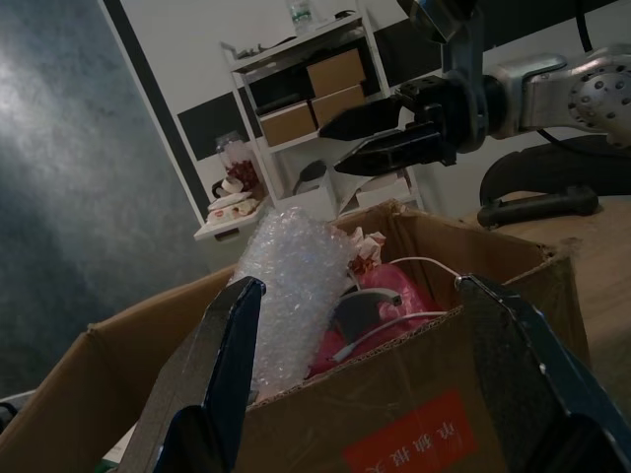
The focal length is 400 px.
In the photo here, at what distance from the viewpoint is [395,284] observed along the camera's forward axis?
0.341m

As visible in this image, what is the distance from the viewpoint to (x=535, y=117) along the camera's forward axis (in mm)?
311

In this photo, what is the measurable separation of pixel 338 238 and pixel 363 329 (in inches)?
2.85

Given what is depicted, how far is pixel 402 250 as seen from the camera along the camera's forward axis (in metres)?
0.476

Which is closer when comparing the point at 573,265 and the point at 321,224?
the point at 573,265

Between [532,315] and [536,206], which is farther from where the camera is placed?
[536,206]

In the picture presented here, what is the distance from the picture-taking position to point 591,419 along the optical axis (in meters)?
0.062

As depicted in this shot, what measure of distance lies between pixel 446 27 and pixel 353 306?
0.706ft

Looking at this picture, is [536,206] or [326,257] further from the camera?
[536,206]

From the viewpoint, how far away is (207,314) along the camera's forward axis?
0.084m

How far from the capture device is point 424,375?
23.5cm

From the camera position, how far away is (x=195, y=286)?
462mm

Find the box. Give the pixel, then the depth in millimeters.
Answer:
[414,434], 246 millimeters

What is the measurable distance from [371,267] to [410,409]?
17.1cm

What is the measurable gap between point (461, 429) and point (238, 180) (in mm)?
1408

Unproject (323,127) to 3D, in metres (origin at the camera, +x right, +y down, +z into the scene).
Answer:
(0.004, -0.093, 0.348)

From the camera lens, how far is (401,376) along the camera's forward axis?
0.231 meters

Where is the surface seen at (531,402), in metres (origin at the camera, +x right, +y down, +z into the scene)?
(0.038, 0.030, 0.071)
